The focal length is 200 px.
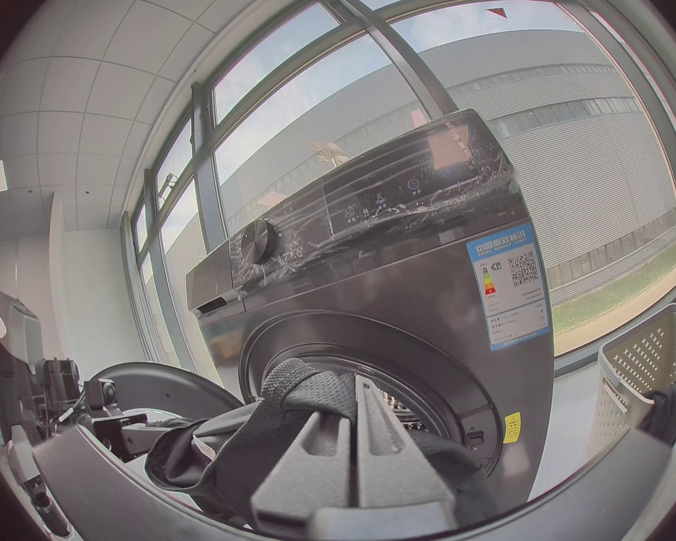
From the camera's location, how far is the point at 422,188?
0.536 feet

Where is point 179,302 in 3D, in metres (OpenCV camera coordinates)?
(-1.747, 0.350, 1.858)

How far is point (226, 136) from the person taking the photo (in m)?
1.29

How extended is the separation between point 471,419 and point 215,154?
204.0cm

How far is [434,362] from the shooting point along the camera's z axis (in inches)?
7.43

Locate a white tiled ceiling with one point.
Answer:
(77,54)

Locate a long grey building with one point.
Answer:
(592, 117)

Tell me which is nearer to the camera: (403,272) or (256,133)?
(403,272)

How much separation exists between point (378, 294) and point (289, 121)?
4.222 feet

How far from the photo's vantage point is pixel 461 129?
0.14 metres

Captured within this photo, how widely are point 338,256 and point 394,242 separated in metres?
0.06

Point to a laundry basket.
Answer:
(643, 365)

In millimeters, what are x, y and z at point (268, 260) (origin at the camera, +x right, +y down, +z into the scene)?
(-89, -13, 251)

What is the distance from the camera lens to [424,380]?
7.86 inches

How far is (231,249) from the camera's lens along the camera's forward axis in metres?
0.30

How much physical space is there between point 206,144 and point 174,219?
0.98m

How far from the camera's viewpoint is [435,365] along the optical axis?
18.9 centimetres

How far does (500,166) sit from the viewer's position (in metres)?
0.13

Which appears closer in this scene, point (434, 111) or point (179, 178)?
point (434, 111)

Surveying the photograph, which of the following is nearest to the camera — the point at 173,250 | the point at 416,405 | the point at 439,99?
the point at 416,405
